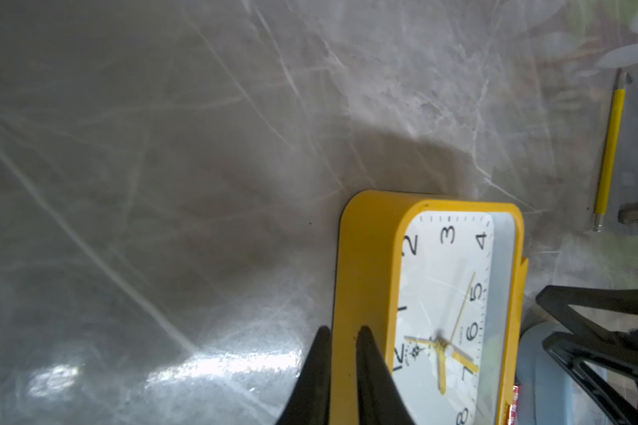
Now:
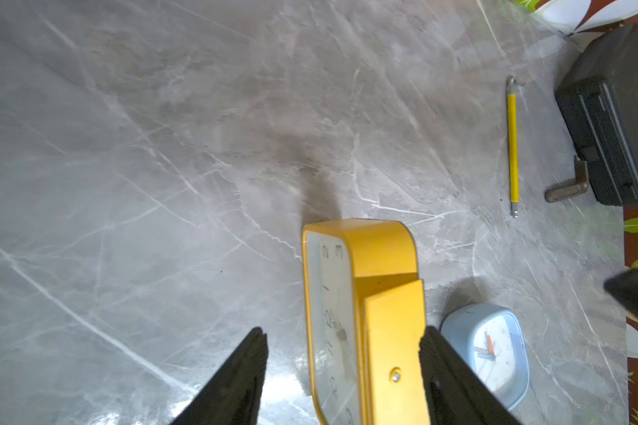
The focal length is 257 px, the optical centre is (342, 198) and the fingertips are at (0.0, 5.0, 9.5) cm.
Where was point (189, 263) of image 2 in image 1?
[270, 201]
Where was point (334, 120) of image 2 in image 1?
[468, 51]
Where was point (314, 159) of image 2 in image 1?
[440, 96]
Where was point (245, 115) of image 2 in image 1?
[375, 0]
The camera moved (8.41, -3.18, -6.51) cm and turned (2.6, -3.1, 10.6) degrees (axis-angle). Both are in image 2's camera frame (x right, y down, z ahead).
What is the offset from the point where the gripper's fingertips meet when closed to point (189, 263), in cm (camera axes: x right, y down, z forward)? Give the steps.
Match in image 1: (270, 201)
Lens distortion: small
Corrected for the turn = (270, 201) rotated by (-2.6, 3.1, -10.6) degrees = (287, 224)
Shift in x = 287 - 189 = 98 px
Pixels from centre = 287 - 342 = -55 px
Depth = (focal length * move right - pixels from centre * move ahead) / shift = (257 * 8.41 - (-55) * (-6.51)) / 98 = (2161.37 - 358.05) / 98 = 1803.32 / 98 = 18.4 cm
Right of the camera ~ -11.0 cm
Down from the camera ~ 4.4 cm
Offset = (right, down, depth) - fingertips = (-11.0, 4.4, 18.4) - (0.0, 5.0, 9.5) = (-11.0, -0.6, 8.9) cm
Is that point where the fingertips would close? no
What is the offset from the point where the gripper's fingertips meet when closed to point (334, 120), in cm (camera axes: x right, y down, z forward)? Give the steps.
Match in image 1: (468, 51)
Lens distortion: small
Corrected for the turn = (468, 51) rotated by (-2.6, 3.1, -10.6) degrees = (454, 41)
Shift in x = 454 - 334 = 120 px
Pixels from centre = 454 - 342 = 112 px
Depth = (focal length * move right - pixels from centre * move ahead) / shift = (257 * 8.41 - 112 * (-6.51)) / 120 = (2161.37 - (-729.12)) / 120 = 2890.49 / 120 = 24.1 cm
Right of the camera ~ -0.7 cm
Down from the camera ~ -6.9 cm
Offset = (right, down, depth) - fingertips = (-0.7, -6.9, 24.1) - (0.0, 5.0, 9.5) = (-0.7, -11.9, 14.6) cm
Is that point where the fingertips would close? no
